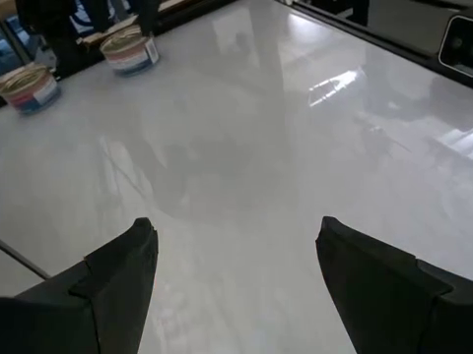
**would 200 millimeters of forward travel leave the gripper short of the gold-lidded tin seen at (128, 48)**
yes

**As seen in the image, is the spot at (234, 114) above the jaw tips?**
yes

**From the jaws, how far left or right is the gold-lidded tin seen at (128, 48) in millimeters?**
126 left

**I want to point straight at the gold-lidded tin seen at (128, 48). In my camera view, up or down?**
up

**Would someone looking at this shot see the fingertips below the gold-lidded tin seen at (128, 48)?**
yes

